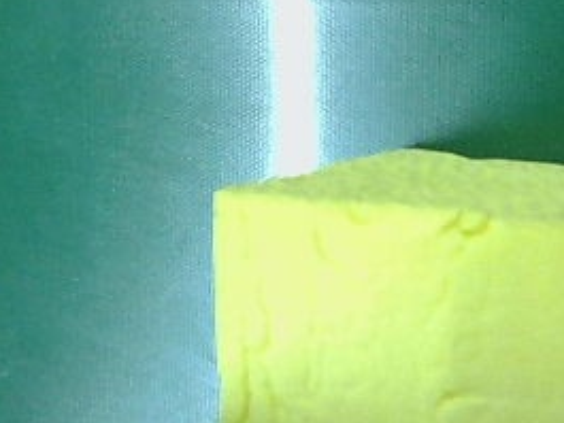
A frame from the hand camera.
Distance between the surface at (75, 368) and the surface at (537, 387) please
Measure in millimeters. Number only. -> 150
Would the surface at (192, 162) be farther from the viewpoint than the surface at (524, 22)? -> yes
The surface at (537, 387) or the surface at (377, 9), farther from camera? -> surface at (377, 9)
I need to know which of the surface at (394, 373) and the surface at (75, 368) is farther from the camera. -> surface at (75, 368)
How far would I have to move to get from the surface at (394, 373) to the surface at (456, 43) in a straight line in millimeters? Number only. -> 76
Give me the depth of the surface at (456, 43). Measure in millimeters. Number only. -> 184
